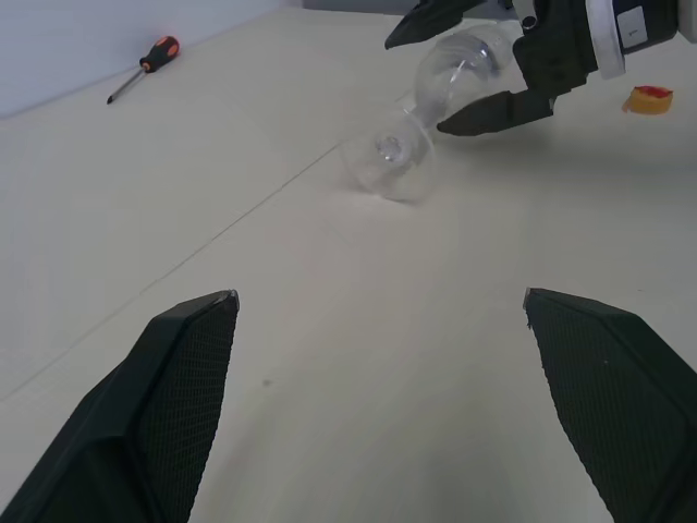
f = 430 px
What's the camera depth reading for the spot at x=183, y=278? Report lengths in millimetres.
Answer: 281 millimetres
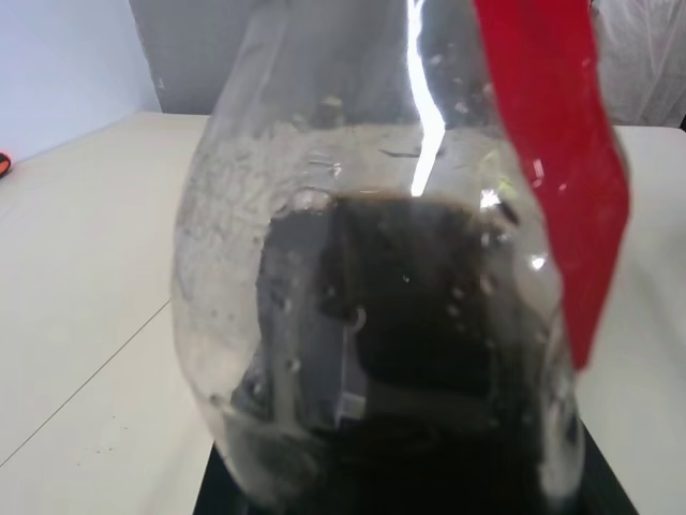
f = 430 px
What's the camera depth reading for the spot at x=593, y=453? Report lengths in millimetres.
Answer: 64 millimetres
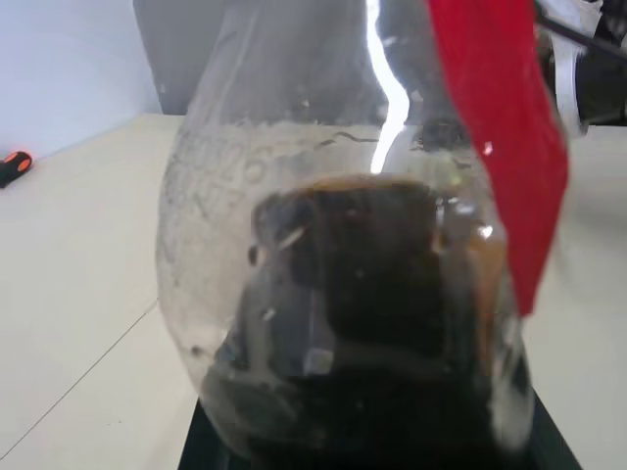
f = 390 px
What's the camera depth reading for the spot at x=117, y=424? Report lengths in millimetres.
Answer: 229 millimetres
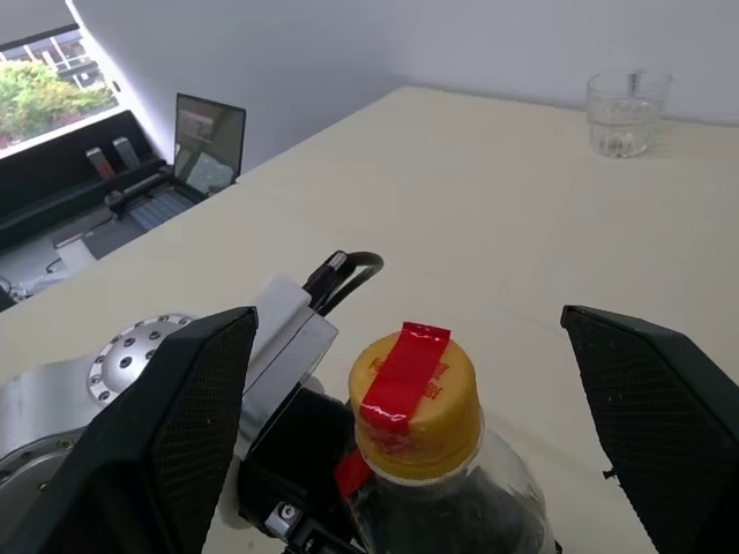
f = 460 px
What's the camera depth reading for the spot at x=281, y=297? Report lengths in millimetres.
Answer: 158 millimetres
